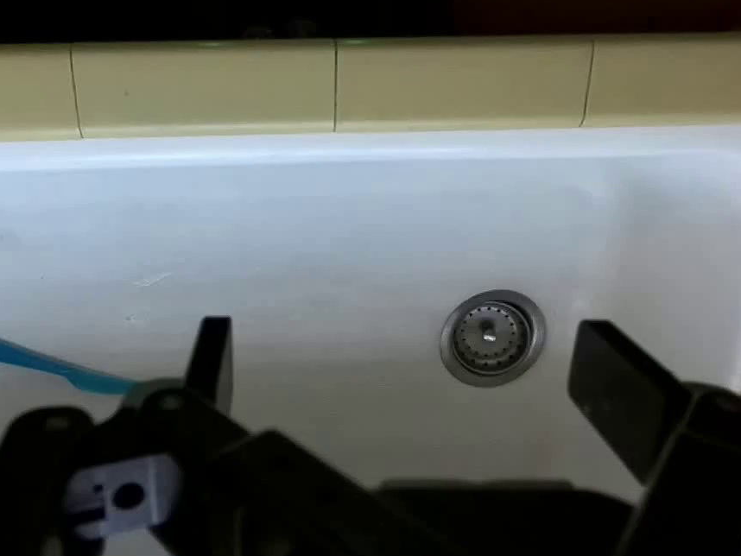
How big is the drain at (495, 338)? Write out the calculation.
Physical size ≈ 11.0 cm
Endpoints: (440, 338), (543, 338)
Apparent size = 543 − 440 = 103 px
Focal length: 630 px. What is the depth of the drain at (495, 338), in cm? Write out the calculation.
Distance from the camera = focal length × physical size / apparent size = 630 × 11.0 / 103 = 67.3 cm
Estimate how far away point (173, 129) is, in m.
0.381
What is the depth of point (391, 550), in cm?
7.3
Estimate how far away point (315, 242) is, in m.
0.611
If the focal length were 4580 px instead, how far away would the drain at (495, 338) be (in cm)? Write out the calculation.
Distance from the camera = focal length × physical size / apparent size = 4580 × 11.0 / 103 = 489.1 cm
